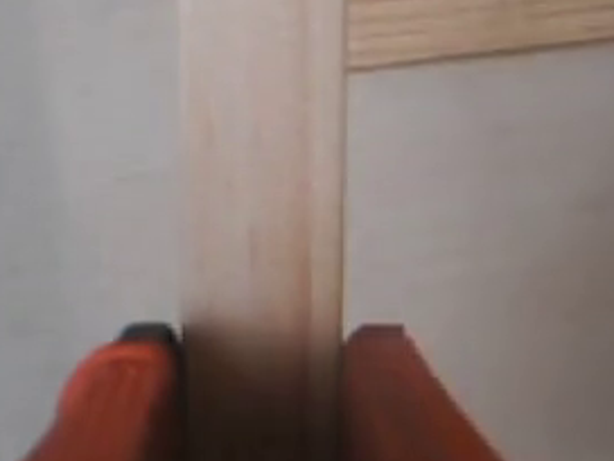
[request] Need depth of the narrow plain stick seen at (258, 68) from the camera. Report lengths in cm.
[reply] 10.5 cm
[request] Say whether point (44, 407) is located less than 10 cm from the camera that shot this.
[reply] nope
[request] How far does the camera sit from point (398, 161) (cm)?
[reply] 22.1 cm
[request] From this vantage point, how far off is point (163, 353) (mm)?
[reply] 108 mm
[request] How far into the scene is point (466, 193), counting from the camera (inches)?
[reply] 8.8 in
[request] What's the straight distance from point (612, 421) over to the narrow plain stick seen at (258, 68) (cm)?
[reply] 14.7 cm
